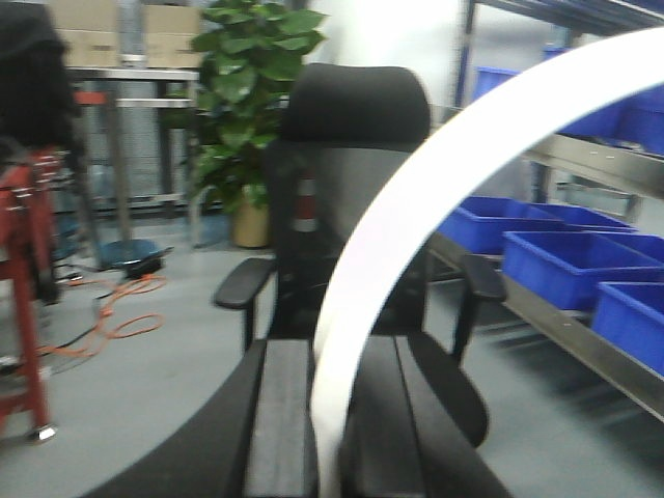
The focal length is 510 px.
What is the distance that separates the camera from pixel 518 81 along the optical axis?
3.48 inches

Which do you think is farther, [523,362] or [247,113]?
[247,113]

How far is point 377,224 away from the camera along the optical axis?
0.090m

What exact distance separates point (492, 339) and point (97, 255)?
185.6 cm

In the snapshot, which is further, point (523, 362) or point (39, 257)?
point (523, 362)

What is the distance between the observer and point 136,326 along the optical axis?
2.088 meters

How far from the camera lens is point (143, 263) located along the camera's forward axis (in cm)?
249.8

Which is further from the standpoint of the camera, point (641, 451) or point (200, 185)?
point (200, 185)

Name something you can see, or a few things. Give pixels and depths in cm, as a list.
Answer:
- leafy plant (250, 94): 245.1 cm
- white curved pipe (446, 156): 8.6 cm

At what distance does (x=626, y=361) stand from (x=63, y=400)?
1713mm

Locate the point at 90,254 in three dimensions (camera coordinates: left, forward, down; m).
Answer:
(1.133, 2.574, 0.137)

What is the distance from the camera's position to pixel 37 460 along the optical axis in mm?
1444

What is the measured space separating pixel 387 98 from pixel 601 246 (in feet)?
4.125

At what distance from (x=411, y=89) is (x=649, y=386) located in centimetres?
102.8

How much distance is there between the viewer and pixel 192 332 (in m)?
2.063

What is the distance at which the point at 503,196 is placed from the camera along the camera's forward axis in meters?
2.624

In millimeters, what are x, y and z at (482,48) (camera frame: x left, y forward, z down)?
(-751, 2351, -816)

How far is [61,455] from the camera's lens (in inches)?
57.48
